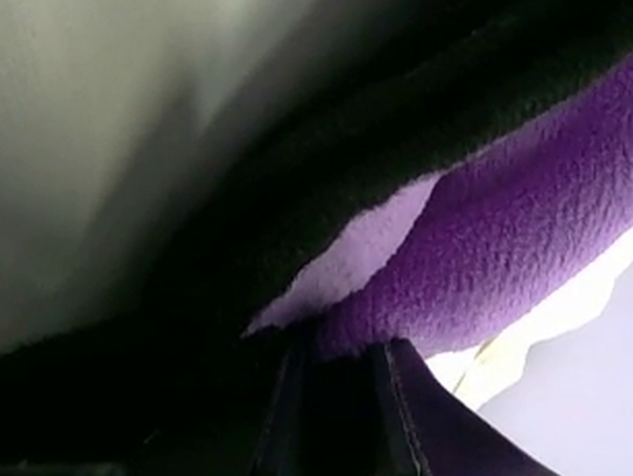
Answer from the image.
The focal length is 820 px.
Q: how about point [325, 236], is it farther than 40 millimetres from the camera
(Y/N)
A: Y.
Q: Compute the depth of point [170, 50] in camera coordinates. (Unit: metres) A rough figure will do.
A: 0.08 metres.
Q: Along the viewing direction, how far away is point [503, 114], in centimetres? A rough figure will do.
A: 10 centimetres.
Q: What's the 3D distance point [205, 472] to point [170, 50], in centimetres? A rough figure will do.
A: 4 centimetres.
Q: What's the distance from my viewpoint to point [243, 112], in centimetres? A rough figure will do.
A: 10 centimetres.
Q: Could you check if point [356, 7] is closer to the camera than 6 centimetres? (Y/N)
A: N.
